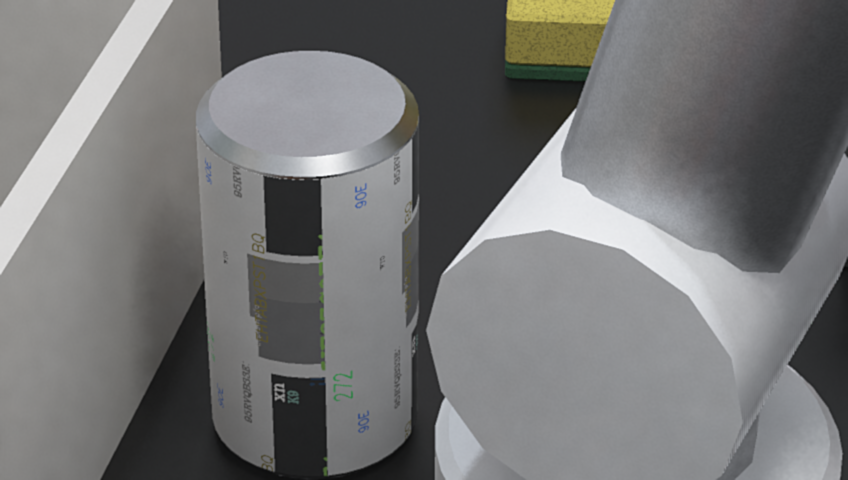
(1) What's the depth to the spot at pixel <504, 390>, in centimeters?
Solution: 70.6 cm.
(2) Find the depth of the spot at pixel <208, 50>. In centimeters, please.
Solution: 84.4 cm.
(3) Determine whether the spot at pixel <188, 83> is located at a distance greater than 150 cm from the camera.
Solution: Nope.
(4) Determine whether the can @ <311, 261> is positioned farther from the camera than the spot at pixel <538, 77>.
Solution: Nope.
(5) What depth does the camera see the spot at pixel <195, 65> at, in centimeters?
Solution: 83.2 cm.
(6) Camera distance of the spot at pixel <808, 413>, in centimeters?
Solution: 76.7 cm.
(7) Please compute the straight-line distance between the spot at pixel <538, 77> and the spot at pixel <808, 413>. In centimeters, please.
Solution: 25.6 cm.
